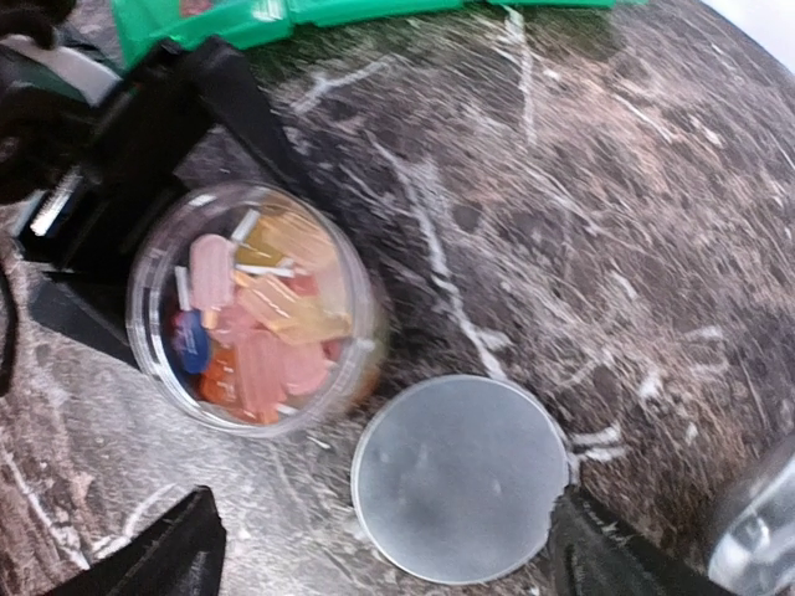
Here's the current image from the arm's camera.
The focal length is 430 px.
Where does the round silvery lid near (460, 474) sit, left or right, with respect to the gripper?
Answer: Right
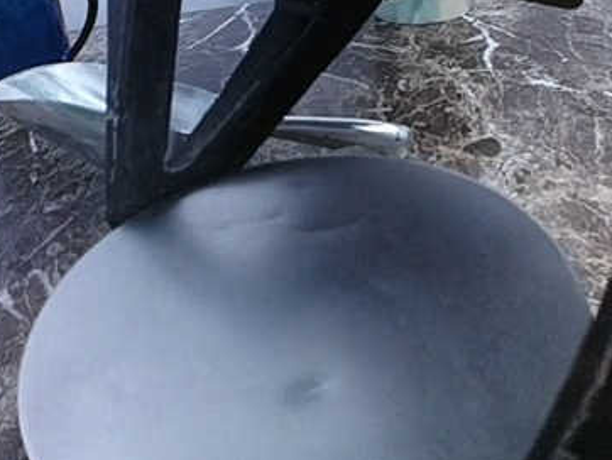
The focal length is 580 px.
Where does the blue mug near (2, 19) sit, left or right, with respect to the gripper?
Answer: Left
